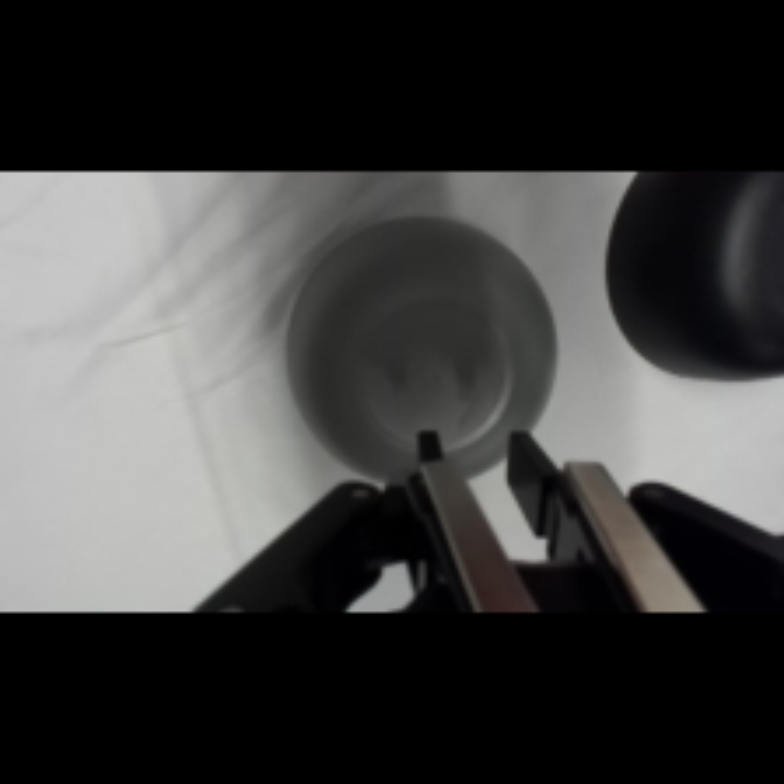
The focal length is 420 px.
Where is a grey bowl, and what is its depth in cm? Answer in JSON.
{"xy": [404, 330], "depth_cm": 21.6}
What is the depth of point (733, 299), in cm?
24.3
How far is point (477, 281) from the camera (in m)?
0.23
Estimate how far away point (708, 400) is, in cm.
31.3
